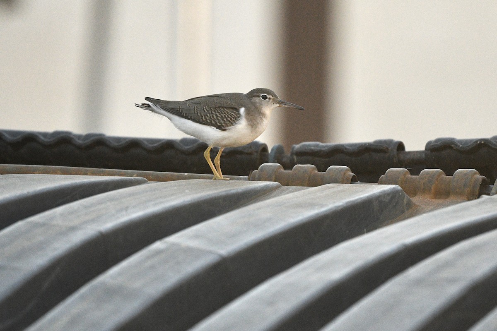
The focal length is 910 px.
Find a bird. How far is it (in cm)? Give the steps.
Position in the image: (221, 119)
Edge pixels: (136, 106), (303, 109)
Size in pixels = sqrt((303 - 136)^2 + (109 - 106)^2) = 167 px
Actual size ≈ 18.0 cm
Distance = focal length * actual size / size in pixels = 910 * 18.0 / 167 = 98.1 cm
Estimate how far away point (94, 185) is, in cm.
68.1
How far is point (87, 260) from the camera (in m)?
0.593
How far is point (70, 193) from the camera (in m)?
0.668
